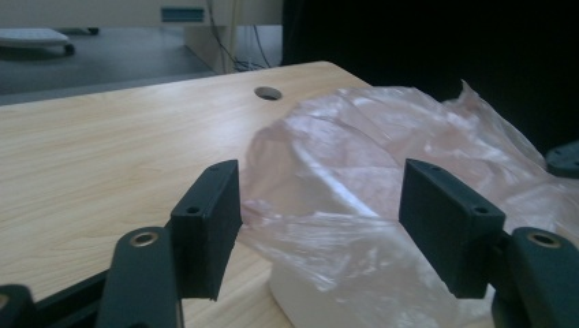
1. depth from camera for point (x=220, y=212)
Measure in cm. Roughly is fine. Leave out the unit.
8
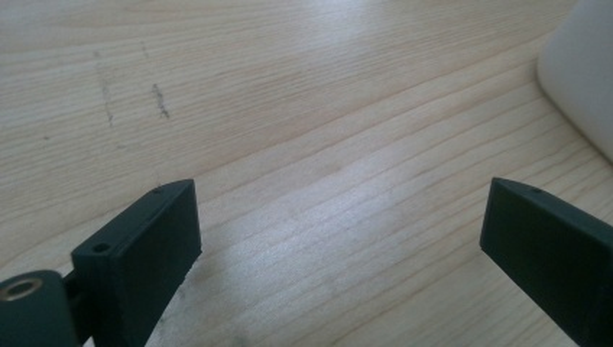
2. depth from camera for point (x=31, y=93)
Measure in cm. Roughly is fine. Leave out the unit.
13
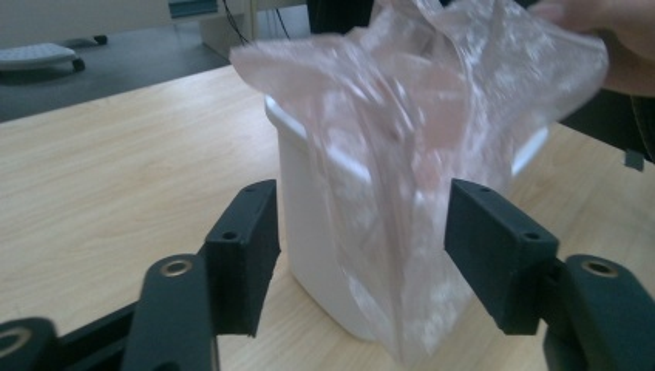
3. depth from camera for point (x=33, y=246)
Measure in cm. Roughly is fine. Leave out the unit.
27
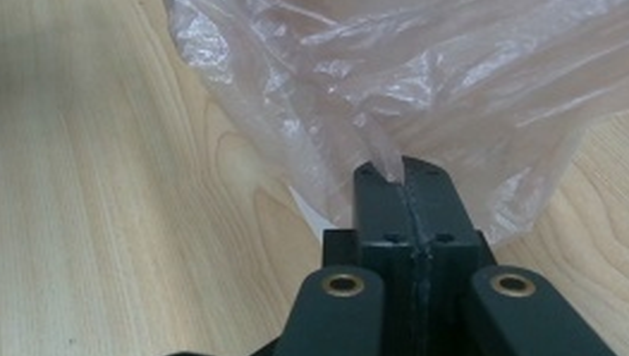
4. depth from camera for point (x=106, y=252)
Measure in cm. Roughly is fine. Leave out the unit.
24
